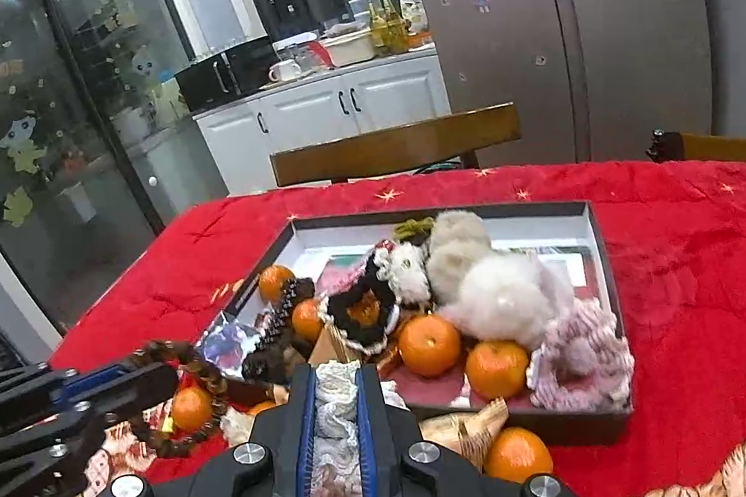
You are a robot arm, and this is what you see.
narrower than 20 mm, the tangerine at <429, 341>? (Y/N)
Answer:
N
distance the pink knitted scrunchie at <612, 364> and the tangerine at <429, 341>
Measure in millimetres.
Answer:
118
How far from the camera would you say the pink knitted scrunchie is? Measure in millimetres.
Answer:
160
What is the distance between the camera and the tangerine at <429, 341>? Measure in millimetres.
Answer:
248
